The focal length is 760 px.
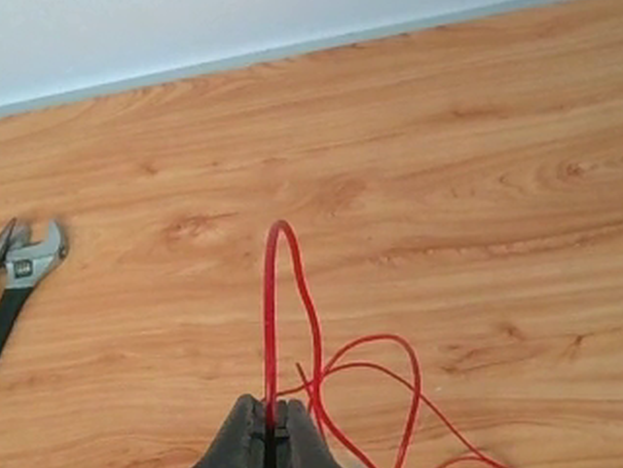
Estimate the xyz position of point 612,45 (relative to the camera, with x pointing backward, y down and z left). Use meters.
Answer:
(-0.568, -0.133, -0.215)

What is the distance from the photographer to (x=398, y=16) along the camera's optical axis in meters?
0.633

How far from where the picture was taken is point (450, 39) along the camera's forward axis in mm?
607

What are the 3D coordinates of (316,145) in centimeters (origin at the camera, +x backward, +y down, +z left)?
(-58.6, -6.6, -0.3)

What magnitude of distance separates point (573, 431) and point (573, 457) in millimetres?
15

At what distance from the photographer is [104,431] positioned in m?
0.504

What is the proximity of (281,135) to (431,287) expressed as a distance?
178mm

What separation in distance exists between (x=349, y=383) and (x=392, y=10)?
313 mm

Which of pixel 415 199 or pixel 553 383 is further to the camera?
pixel 415 199

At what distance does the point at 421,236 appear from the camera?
525 mm

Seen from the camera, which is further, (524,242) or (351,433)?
(524,242)

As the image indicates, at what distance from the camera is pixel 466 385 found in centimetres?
46.5

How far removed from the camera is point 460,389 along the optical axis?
1.523 ft

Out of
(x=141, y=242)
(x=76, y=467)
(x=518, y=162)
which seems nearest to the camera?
(x=76, y=467)

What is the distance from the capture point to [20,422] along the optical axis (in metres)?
0.522

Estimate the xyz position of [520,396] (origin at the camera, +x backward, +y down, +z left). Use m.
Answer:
(-0.453, 0.098, -0.126)

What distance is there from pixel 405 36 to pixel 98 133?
0.265m

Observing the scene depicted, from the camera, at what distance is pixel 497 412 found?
45.2 centimetres

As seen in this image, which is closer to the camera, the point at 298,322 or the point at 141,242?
the point at 298,322

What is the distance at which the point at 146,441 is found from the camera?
493mm

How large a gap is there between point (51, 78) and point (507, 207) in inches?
16.37

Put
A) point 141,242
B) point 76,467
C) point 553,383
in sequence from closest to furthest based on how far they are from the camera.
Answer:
point 553,383 < point 76,467 < point 141,242

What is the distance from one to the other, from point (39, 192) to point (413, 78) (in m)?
0.317
